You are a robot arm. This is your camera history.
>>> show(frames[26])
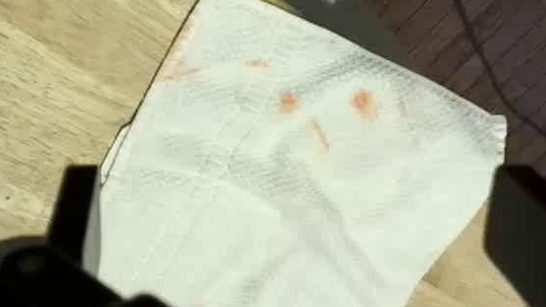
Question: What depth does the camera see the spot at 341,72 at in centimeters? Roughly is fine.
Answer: 49

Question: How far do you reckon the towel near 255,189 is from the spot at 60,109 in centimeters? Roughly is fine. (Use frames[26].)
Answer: 15

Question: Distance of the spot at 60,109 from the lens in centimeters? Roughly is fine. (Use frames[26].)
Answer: 47

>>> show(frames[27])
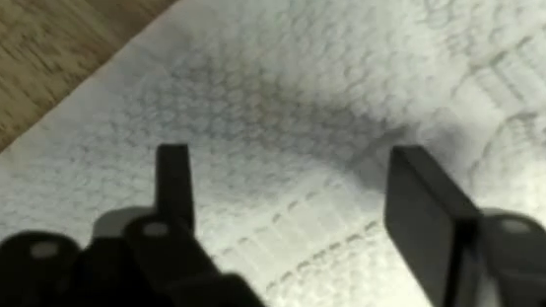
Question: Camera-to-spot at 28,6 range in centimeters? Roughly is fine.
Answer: 18

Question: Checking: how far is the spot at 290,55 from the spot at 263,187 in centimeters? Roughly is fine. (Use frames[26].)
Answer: 10

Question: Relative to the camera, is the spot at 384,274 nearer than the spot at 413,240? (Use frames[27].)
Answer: No

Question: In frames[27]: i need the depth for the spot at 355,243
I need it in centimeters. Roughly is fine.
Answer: 20

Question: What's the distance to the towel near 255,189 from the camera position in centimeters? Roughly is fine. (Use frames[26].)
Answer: 53

